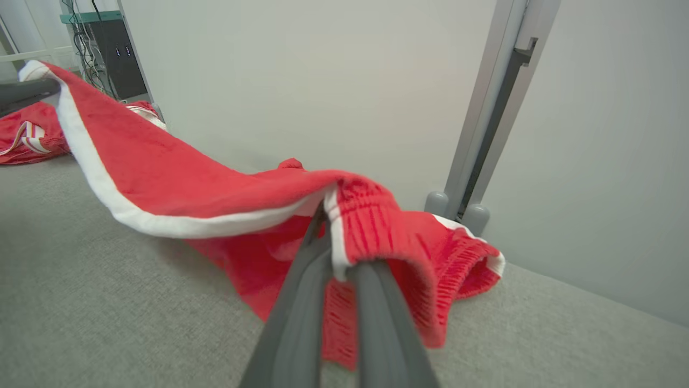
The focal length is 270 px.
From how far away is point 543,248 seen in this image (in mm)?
364

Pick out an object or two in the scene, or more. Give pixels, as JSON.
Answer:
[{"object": "wall", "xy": [322, 81]}, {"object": "ribbed waistband", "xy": [388, 232]}, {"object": "mat", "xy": [107, 302]}]

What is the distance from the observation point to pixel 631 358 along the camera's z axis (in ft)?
0.479
